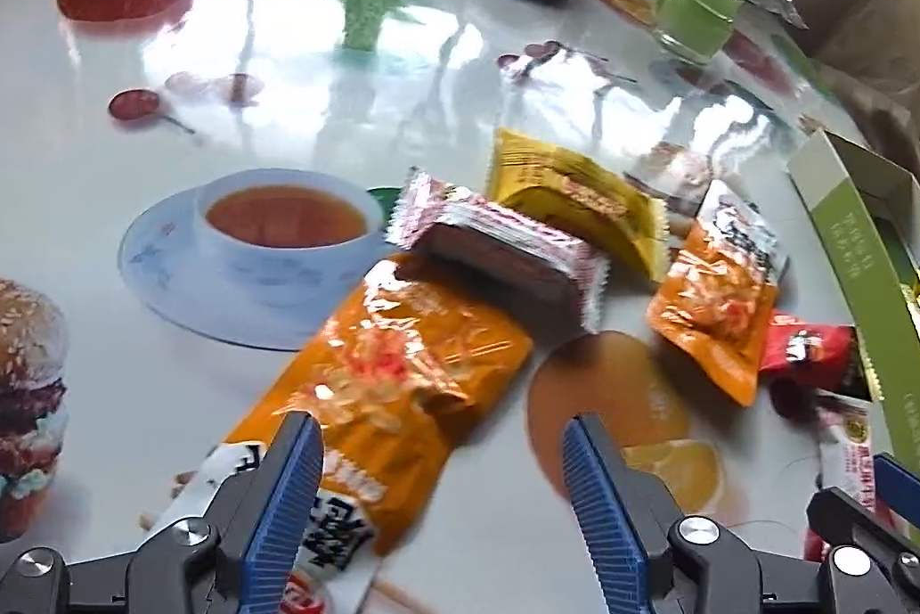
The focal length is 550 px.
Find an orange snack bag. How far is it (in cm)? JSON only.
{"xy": [711, 308], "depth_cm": 19.1}
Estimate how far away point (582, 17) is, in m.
0.30
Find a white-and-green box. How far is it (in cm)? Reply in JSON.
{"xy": [889, 204], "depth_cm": 31.6}
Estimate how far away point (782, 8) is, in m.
0.41
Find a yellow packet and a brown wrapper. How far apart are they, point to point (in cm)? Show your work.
Yellow packet: pixel (553, 184), depth ≈ 18.3 cm
Brown wrapper: pixel (439, 220), depth ≈ 16.4 cm
Difference in the image plane ≈ 4.2 cm
Depth difference = 18.3 - 16.4 = 1.9 cm
Distance = sqrt(difference in the image plane^2 + depth difference^2) = sqrt(4.2^2 + 1.9^2) = 4.6 cm
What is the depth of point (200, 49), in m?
0.20
